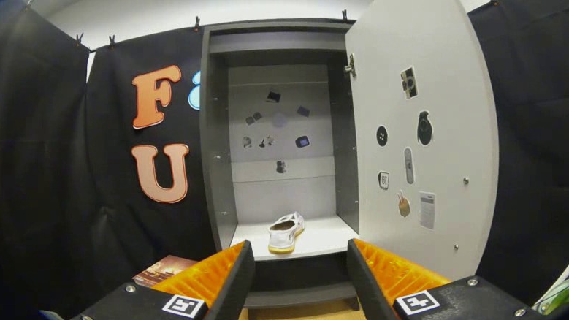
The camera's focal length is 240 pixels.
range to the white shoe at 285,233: 563 mm.
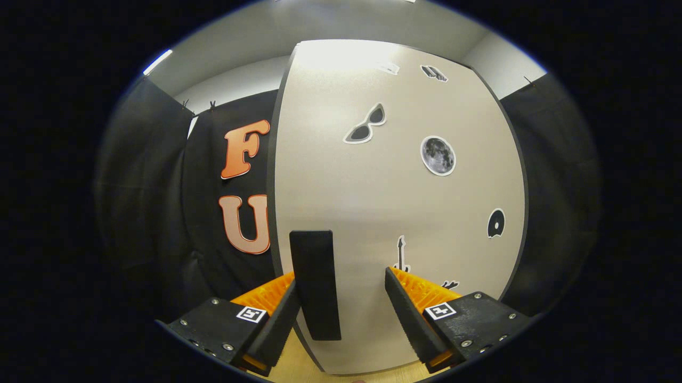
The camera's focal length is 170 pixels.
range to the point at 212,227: 733 mm.
